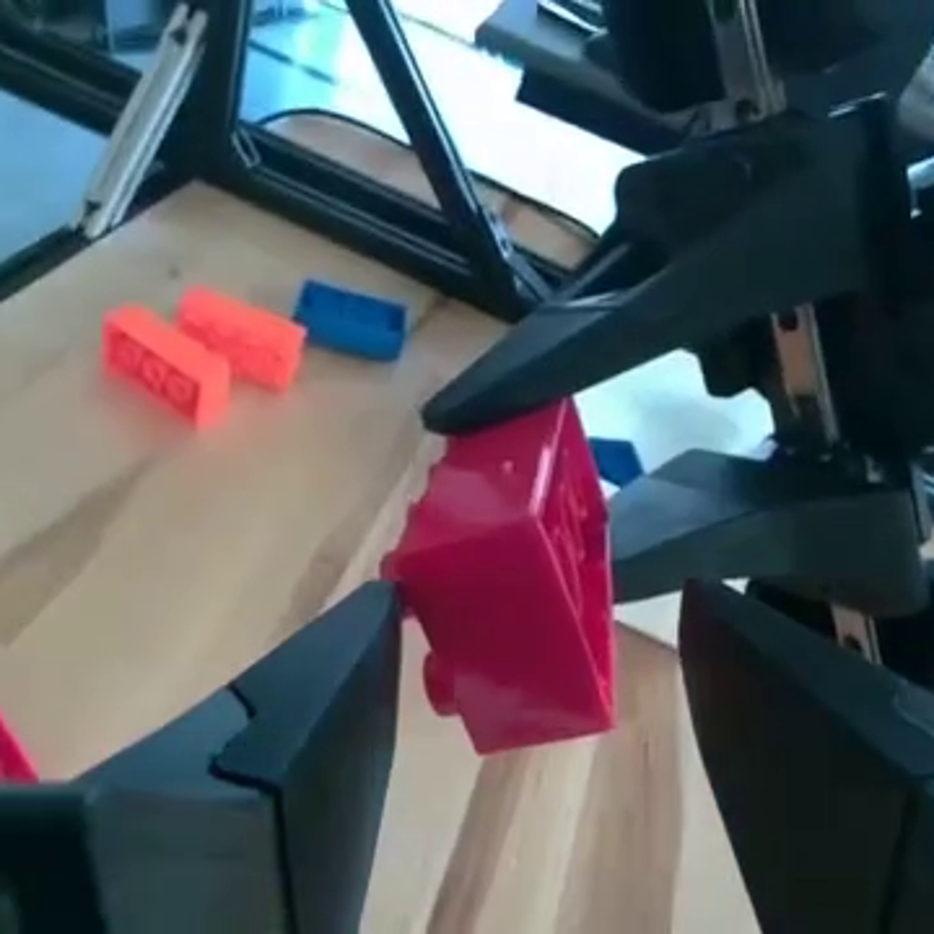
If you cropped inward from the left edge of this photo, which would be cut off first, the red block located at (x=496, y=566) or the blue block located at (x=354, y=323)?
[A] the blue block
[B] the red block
[A] the blue block
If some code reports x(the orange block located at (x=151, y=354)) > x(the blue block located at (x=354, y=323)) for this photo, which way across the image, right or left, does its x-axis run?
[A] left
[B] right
[A] left
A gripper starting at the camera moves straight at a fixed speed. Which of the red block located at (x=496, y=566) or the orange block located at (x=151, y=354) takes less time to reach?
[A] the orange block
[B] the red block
[B] the red block
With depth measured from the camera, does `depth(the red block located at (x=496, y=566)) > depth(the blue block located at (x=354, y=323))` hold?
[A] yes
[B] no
[B] no
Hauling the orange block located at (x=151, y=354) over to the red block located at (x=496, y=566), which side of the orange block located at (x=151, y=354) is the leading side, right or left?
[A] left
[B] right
[B] right
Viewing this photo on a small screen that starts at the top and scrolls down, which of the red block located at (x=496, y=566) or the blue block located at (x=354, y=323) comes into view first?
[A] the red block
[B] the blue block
[B] the blue block
